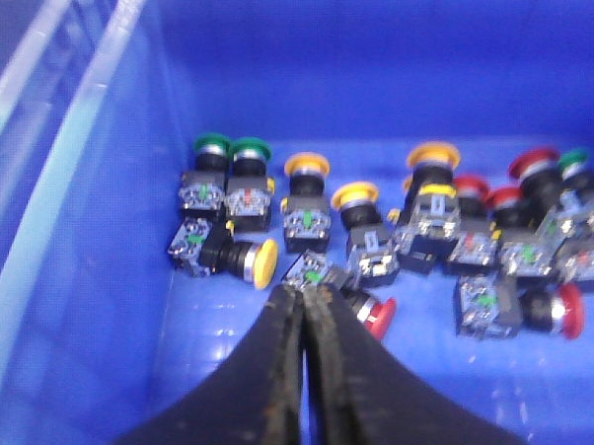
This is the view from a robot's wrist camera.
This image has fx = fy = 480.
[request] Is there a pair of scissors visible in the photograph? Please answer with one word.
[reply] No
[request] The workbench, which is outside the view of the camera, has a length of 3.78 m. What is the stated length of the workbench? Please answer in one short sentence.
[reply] The stated length of the workbench is 3.78 m.
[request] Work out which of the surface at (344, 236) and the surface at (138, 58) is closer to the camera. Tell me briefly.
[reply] The surface at (138, 58), I think.
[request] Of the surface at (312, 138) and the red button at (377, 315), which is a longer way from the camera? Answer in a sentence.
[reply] My answer is the surface at (312, 138).
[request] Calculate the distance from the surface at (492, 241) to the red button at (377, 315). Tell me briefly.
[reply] About 107 millimeters, straight-line.
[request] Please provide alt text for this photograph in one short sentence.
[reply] Push-button components with coloured caps lie in a blue container beneath a dark gripper.
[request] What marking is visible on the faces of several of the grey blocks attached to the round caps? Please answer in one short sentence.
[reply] Several of the grey blocks bear a small green mark.
